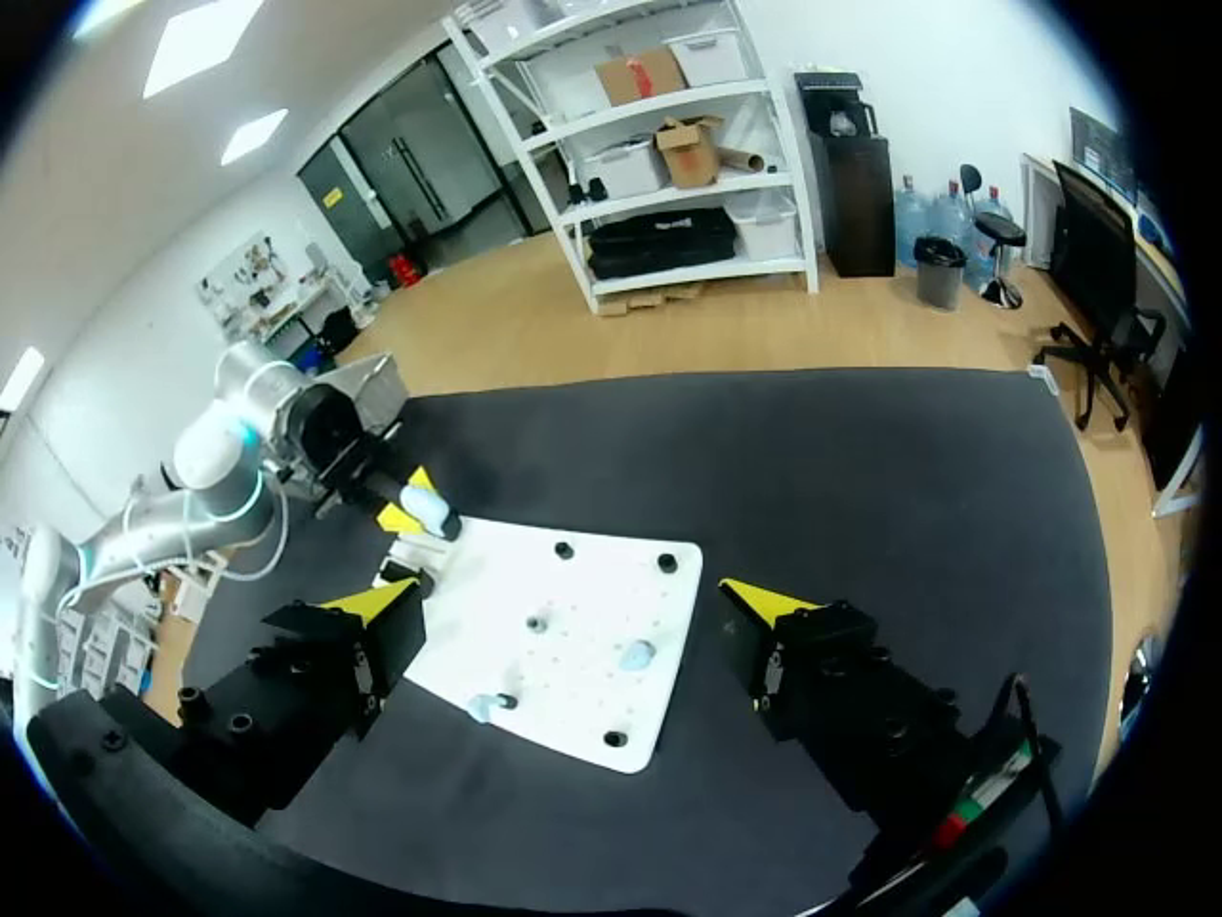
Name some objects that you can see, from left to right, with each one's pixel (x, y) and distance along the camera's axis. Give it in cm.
black bag: [338, 329]; 366.8 cm
white board: [587, 633]; 25.5 cm
white plastic bin: [634, 167]; 139.9 cm
black bag: [644, 243]; 177.3 cm
cardboard box: [692, 157]; 124.5 cm
white metal shelf: [728, 180]; 132.2 cm
white metal shelf: [739, 266]; 166.7 cm
white plastic bin: [764, 220]; 146.3 cm

